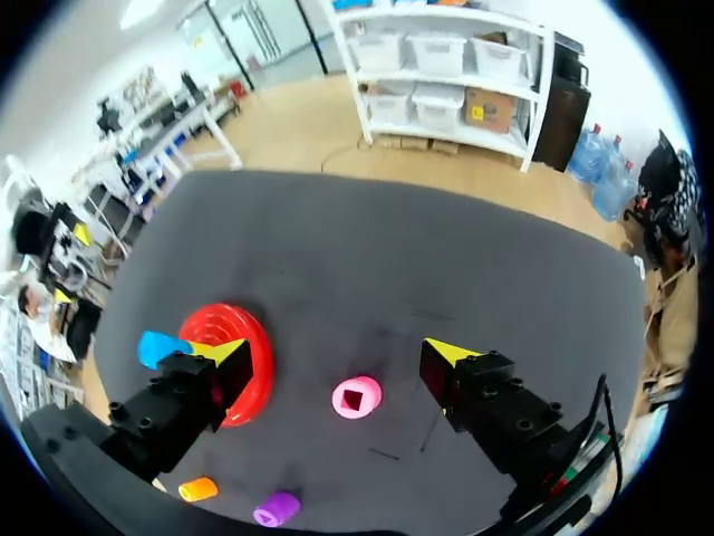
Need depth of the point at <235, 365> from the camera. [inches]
About 3.4 inches.
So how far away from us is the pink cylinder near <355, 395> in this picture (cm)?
Roughly 18.1 centimetres from the viewpoint.
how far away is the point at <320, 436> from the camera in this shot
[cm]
About 20.3 centimetres.
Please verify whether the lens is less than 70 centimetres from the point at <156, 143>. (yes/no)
No.
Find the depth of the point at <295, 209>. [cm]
It's 35.9 centimetres away.
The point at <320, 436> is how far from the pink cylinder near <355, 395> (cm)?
Looks like 8.3 centimetres.
